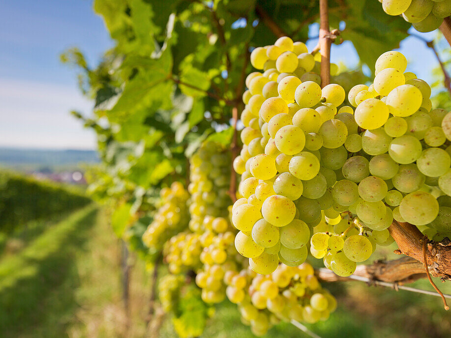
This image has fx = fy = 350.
What's the depth to the green grape at (418,208), in inches?
From where the picture was taken, the green grape at (418,208) is about 5.6 inches away.
From where the camera sits, does pixel (412,212) lie nearer than the grape bunch at (278,296)? (Y/N)
Y.
Say the depth of pixel (409,183). I need it in inches.
The distance from the camera to pixel (409,183) is 5.8 inches.
